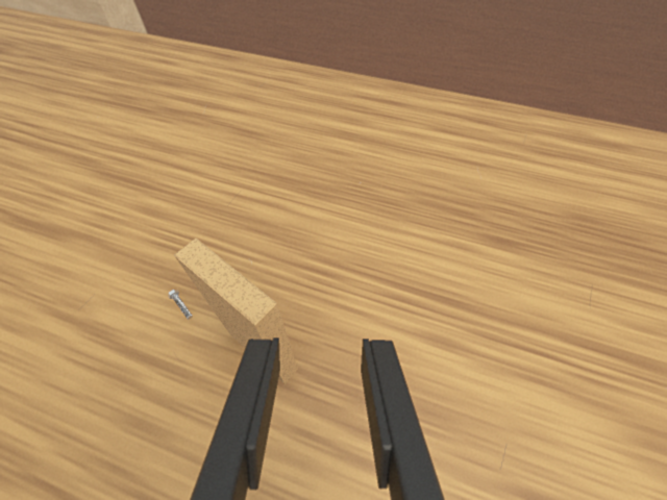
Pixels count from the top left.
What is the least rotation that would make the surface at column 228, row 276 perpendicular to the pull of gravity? 0 deg.
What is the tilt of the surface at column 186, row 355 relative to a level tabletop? 0 deg.
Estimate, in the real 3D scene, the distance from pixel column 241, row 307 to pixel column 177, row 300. 4.8 inches.
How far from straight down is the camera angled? 34 deg.
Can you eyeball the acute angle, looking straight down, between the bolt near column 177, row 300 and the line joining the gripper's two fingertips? 48 deg.
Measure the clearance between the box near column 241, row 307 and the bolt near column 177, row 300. 1.1 inches.
